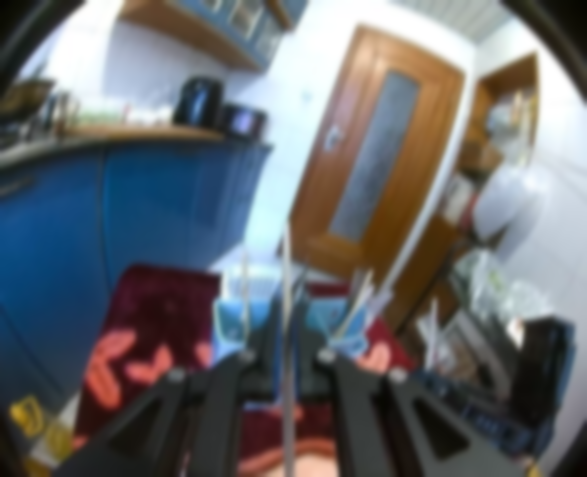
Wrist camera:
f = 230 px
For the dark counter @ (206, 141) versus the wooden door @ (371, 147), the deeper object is the wooden door.
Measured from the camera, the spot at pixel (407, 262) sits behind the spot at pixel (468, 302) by 1.03 m.
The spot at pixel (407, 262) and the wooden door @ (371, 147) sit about 0.82 m from each other.
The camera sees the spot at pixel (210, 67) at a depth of 1.08 m.
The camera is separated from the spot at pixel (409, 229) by 1.46 m.
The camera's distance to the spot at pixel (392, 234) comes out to 1.51 m.
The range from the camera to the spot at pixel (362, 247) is 1.60 m.
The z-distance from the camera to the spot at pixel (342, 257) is 1.66 m.
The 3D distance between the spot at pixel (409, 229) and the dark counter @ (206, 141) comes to 1.40 m.
